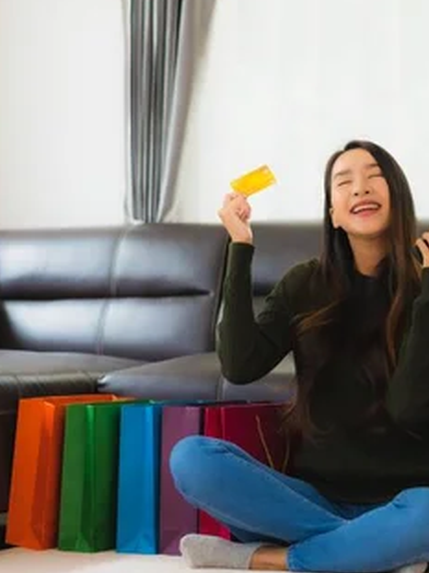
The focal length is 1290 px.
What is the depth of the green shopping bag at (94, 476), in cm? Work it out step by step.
Edges: (94, 403), (85, 552)
Physical span ≈ 32.3 cm
Apparent span = √((94 - 85)² + (552 - 403)²) = 149 px
Depth = focal length × physical span / apparent span = 1290 × 32.3 / 149 = 279.6 cm
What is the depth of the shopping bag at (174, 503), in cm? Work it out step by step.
Edges: (180, 404), (179, 555)
Physical span ≈ 32.1 cm
Apparent span = √((180 - 179)² + (555 - 404)²) = 151 px
Depth = focal length × physical span / apparent span = 1290 × 32.1 / 151 = 274.2 cm
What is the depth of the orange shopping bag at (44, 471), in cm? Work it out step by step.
Edges: (78, 395), (11, 545)
Physical span ≈ 36.1 cm
Apparent span = √((78 - 11)² + (545 - 395)²) = 164 px
Depth = focal length × physical span / apparent span = 1290 × 36.1 / 164 = 284.0 cm
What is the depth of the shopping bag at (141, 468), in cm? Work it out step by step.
Edges: (140, 402), (136, 554)
Physical span ≈ 32.7 cm
Apparent span = √((140 - 136)² + (554 - 402)²) = 152 px
Depth = focal length × physical span / apparent span = 1290 × 32.7 / 152 = 277.5 cm
